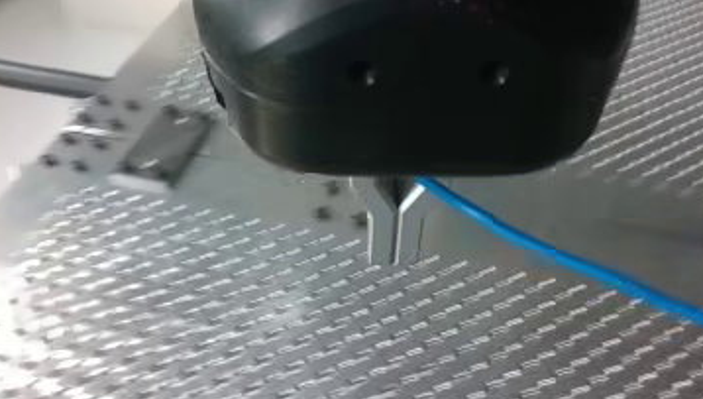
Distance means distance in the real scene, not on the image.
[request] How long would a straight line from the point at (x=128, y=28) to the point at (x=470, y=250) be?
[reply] 186.6 centimetres
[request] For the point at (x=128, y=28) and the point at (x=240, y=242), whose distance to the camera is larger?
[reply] the point at (x=128, y=28)
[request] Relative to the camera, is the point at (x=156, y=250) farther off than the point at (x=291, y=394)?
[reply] yes
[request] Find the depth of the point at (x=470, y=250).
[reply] 43.7 centimetres
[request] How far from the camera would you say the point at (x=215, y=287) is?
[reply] 41.5 centimetres
